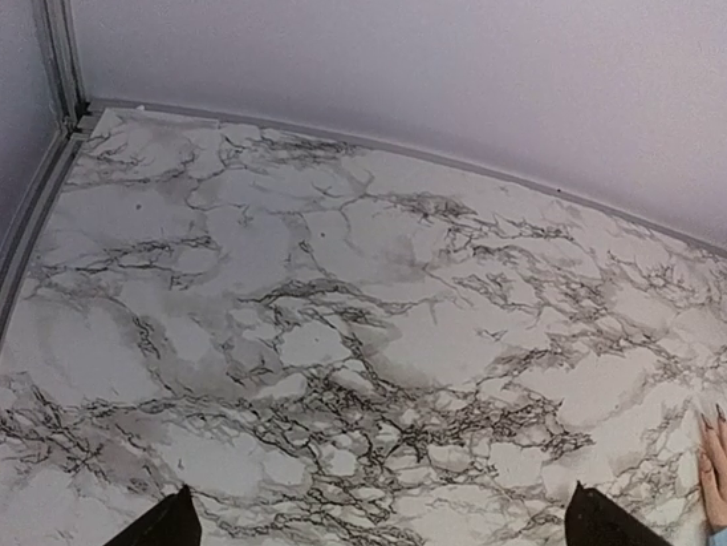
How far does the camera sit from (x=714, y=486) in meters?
0.371

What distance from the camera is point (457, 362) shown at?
390 millimetres

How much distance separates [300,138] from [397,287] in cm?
20.1

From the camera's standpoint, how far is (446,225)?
47.0cm

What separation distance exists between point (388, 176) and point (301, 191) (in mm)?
101

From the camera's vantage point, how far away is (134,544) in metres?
0.069

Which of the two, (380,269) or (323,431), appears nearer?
(323,431)

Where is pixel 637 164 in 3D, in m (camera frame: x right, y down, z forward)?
(0.381, -0.156, 0.534)

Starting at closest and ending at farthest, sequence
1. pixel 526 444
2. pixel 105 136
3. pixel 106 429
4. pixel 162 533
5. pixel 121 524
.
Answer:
pixel 162 533 → pixel 121 524 → pixel 106 429 → pixel 526 444 → pixel 105 136

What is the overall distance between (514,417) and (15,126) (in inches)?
22.28

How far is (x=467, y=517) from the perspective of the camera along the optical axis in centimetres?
32.0

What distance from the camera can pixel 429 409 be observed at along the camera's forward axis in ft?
1.183

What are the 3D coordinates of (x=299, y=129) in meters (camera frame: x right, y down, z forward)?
(-0.073, -0.161, 0.484)

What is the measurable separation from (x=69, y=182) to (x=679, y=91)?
0.689 metres

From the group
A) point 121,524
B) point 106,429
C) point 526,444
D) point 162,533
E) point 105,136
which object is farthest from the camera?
point 105,136

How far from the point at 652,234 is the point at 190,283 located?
63.5cm

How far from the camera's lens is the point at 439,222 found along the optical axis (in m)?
0.469

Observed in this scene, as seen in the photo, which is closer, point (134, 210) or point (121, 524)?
point (121, 524)

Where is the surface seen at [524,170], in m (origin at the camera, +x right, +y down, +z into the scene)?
(0.214, -0.138, 0.562)

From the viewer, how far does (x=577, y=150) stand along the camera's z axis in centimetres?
52.8

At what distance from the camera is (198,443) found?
0.299m

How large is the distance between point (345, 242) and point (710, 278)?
61.9cm
